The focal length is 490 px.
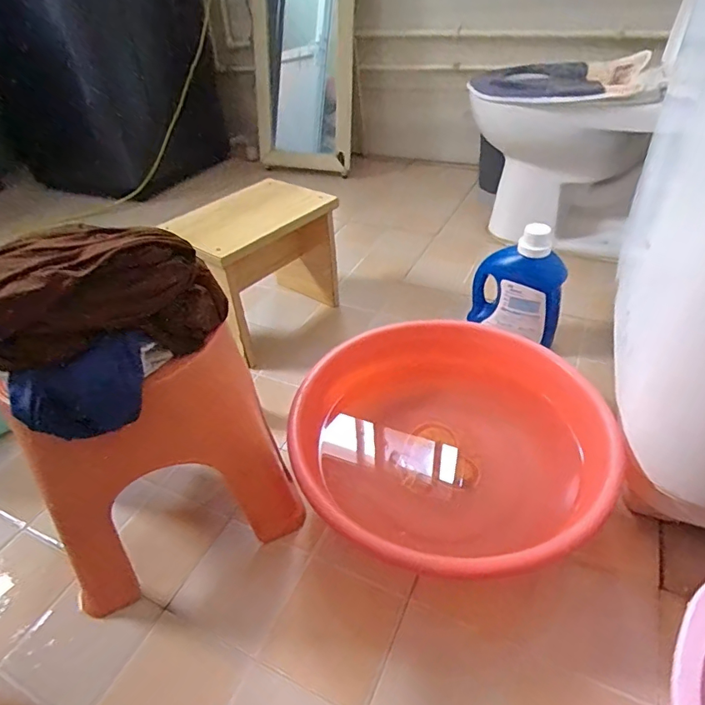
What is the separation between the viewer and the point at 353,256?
62.47 inches

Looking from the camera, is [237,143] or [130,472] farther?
[237,143]

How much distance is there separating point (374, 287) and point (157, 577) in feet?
3.042

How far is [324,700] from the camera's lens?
0.579 metres

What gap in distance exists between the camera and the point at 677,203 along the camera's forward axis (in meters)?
0.634

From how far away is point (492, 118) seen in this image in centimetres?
128.9

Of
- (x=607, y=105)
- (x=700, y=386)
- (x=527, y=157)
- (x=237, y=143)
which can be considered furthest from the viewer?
(x=237, y=143)

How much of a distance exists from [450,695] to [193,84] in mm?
2246

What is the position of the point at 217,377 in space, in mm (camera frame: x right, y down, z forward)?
(-167, 30, 605)

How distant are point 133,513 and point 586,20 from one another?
1.879 meters

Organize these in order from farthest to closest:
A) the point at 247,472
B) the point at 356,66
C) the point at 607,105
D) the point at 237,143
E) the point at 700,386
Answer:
1. the point at 237,143
2. the point at 356,66
3. the point at 607,105
4. the point at 247,472
5. the point at 700,386

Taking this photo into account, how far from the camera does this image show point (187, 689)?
1.942 ft

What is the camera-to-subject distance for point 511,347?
2.685 ft

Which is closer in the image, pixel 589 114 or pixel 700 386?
pixel 700 386

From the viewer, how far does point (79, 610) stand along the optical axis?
0.681 meters

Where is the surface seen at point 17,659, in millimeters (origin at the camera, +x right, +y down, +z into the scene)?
(-430, 395, 628)

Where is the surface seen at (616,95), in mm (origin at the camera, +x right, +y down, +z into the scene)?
(597, -582, 1104)

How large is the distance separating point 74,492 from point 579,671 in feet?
2.098

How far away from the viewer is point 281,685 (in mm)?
591

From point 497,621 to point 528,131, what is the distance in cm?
115.1

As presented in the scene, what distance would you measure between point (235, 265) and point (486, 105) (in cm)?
84.0

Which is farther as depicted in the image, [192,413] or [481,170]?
[481,170]

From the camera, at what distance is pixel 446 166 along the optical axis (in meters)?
1.806
